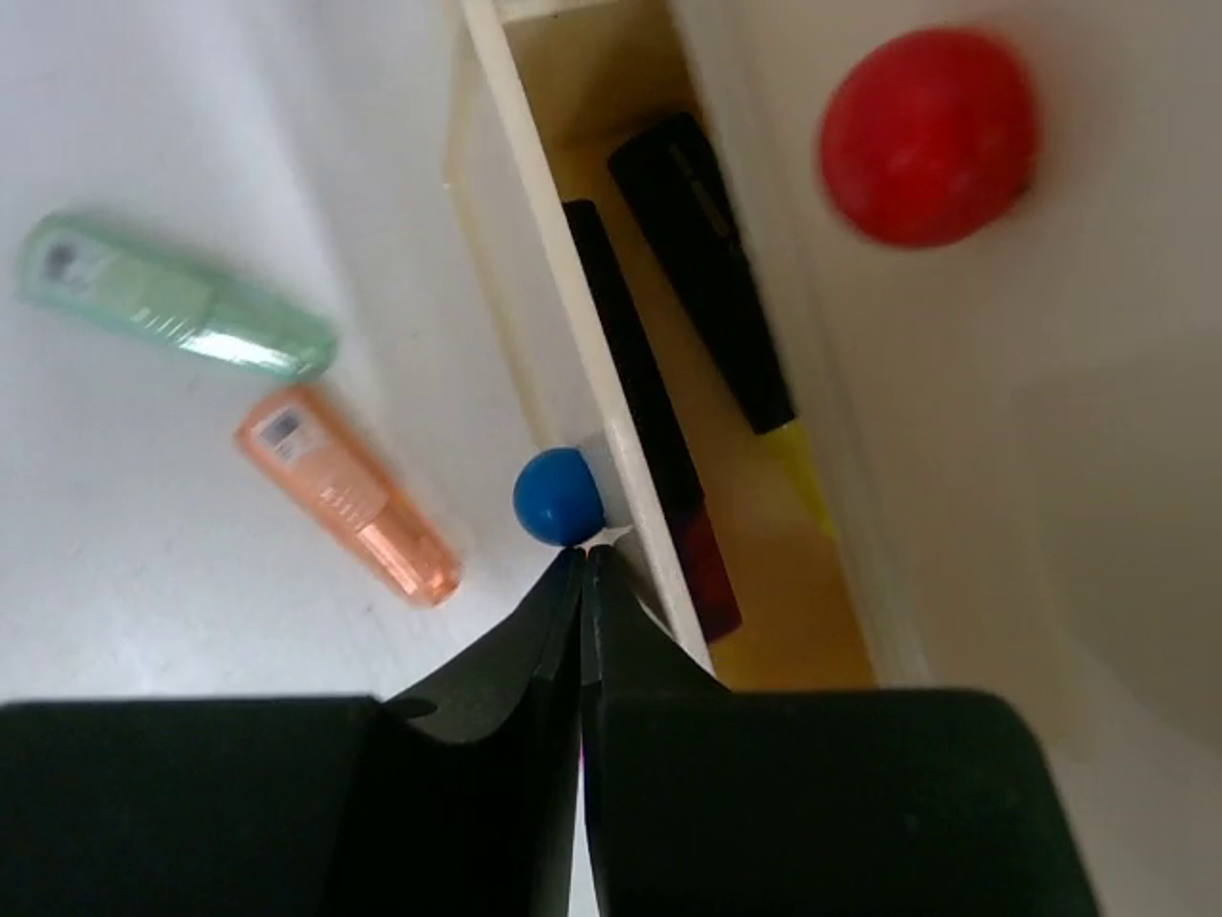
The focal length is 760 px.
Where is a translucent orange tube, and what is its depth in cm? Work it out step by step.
Position in the image: (294, 438)
Edge pixels: (261, 401), (440, 600)
Apparent size = sqrt((440 - 261)^2 + (600 - 401)^2) = 268 px
True size: about 8.3 cm
Depth = focal length * true size / apparent size = 760 * 8.3 / 268 = 23.5 cm
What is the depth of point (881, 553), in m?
0.110
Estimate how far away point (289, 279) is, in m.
0.237
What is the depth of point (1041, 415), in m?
0.072
